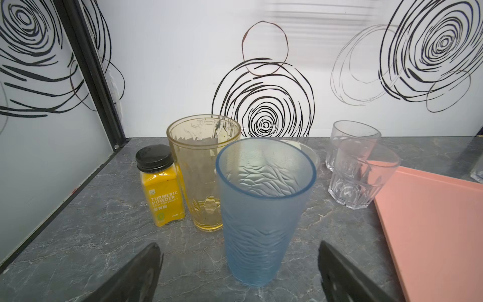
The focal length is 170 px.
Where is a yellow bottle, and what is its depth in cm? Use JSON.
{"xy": [161, 190], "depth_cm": 21.7}
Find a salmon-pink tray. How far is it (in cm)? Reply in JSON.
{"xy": [430, 206], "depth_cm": 29.6}
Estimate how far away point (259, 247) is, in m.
0.145
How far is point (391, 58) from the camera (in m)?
0.464
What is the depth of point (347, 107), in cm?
52.2
